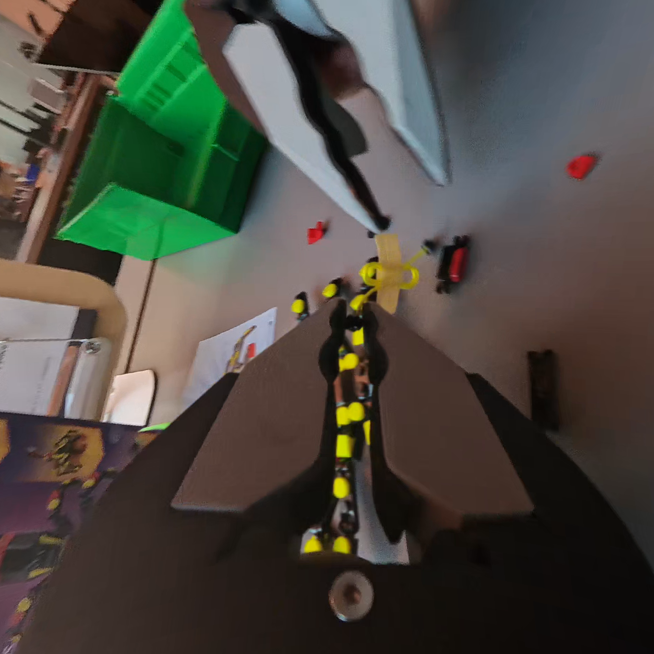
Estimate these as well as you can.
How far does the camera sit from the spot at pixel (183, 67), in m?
0.44
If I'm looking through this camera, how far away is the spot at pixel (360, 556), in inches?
6
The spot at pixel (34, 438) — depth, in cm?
24
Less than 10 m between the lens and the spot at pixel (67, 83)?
Yes
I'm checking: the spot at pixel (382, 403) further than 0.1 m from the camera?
No
